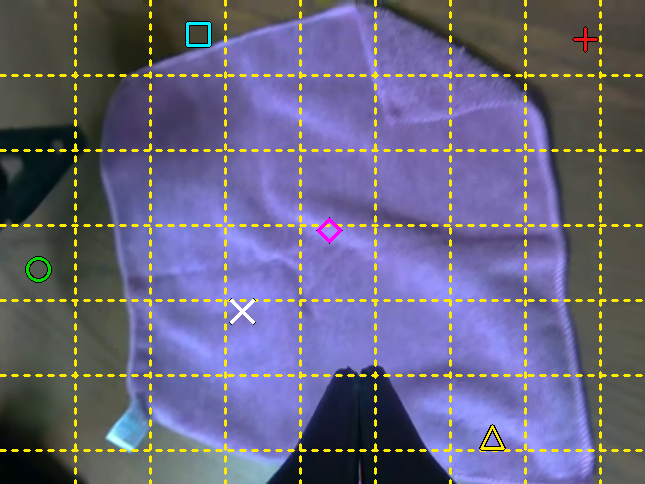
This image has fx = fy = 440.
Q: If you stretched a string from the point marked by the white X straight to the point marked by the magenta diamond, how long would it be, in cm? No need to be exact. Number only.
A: 9
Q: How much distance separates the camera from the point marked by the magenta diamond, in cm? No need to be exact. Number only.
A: 27
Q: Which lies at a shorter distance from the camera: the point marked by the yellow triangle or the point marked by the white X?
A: point marked by the yellow triangle
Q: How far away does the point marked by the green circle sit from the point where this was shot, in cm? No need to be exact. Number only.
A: 39
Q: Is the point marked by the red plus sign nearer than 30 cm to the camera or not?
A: Yes
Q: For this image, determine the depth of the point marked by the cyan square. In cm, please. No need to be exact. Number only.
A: 31
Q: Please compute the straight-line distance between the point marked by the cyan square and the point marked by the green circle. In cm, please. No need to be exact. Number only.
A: 24
